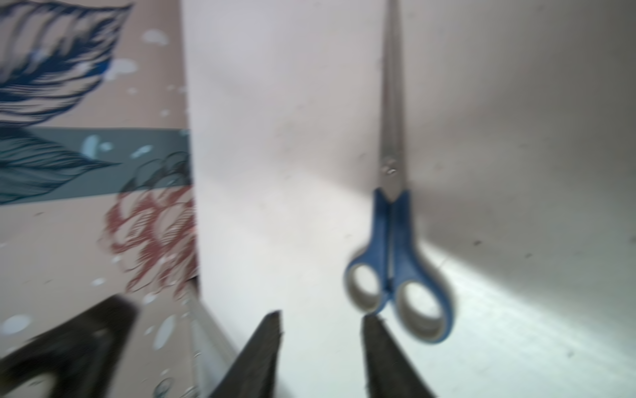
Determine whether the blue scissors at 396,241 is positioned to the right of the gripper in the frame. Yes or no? yes
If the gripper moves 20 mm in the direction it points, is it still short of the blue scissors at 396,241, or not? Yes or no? yes
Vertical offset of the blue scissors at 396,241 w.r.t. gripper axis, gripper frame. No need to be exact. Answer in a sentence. For the arm to point straight at the blue scissors at 396,241, its up/down shift in the gripper's own frame is 16 mm up.
